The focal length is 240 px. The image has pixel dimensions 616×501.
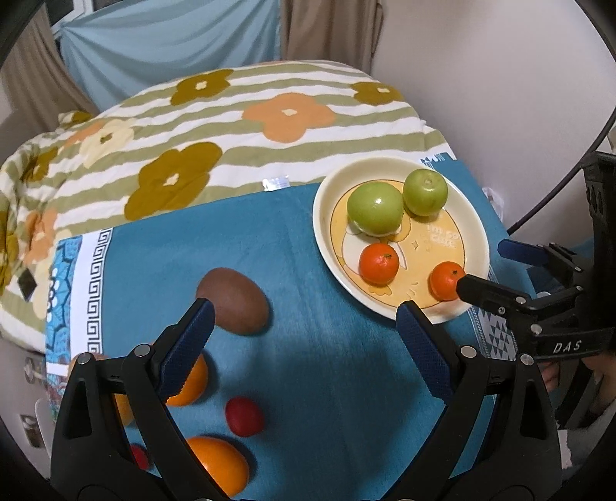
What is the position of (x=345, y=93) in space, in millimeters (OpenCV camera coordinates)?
(151, -545, 780)

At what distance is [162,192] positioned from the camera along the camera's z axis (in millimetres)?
504

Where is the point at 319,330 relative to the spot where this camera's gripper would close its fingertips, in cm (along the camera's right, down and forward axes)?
(1.2, 4.7, 6.4)

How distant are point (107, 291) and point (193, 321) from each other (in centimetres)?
20.9

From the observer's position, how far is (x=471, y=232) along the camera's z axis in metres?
0.233

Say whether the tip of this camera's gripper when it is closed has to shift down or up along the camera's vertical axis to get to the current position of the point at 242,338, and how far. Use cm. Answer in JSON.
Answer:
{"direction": "down", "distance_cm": 5.4}

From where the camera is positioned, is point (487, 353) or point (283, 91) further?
point (283, 91)

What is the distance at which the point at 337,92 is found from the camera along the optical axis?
0.771m

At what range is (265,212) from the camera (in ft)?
0.853

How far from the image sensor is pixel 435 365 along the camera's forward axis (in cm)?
6.8

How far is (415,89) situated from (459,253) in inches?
39.40

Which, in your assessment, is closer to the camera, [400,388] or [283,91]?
[400,388]

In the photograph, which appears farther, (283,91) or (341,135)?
(283,91)

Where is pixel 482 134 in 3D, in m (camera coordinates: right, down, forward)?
(0.643, -0.370, 0.630)

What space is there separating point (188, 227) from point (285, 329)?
6.13 inches

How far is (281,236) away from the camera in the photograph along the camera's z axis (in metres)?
0.243

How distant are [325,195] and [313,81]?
2.632ft

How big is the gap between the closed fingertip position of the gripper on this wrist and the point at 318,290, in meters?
0.086

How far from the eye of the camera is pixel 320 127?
65.4 centimetres

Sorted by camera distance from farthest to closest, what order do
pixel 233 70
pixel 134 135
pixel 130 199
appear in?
pixel 233 70 > pixel 134 135 > pixel 130 199

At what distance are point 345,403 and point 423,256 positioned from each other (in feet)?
0.544

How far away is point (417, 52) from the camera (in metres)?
0.747

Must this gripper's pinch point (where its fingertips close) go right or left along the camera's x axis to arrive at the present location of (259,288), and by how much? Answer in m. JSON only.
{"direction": "left", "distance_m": 0.039}

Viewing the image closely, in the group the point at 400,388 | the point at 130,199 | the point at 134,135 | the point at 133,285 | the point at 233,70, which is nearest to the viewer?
the point at 400,388

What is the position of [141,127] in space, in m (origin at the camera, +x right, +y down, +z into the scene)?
(-0.605, -0.398, 0.650)

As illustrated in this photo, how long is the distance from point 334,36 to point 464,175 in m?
1.239

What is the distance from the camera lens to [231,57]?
1.035m
